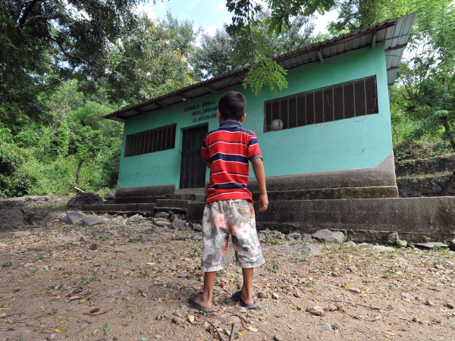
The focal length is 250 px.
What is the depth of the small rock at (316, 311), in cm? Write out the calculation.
Opposite edges: (309, 310), (324, 310)
Physical size ≈ 12.1 cm
Size in the image = 324 - 309 = 15 px
Depth = focal length * physical size / size in the image = 250 * 12.1 / 15 = 201.7 cm
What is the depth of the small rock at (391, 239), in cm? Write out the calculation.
Opposite edges: (384, 238), (399, 238)
Physical size ≈ 25.1 cm
Size in the image = 399 - 384 = 15 px
Depth = focal length * physical size / size in the image = 250 * 25.1 / 15 = 418.3 cm
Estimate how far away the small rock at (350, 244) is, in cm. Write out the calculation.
Opposite edges: (343, 243), (357, 245)
Physical size ≈ 23.9 cm
Size in the image = sqrt((357 - 343)^2 + (245 - 243)^2) = 14 px
Depth = focal length * physical size / size in the image = 250 * 23.9 / 14 = 426.8 cm
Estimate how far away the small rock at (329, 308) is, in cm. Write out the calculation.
Opposite edges: (322, 308), (337, 308)
Physical size ≈ 12.2 cm
Size in the image = 337 - 322 = 15 px
Depth = focal length * physical size / size in the image = 250 * 12.2 / 15 = 203.3 cm
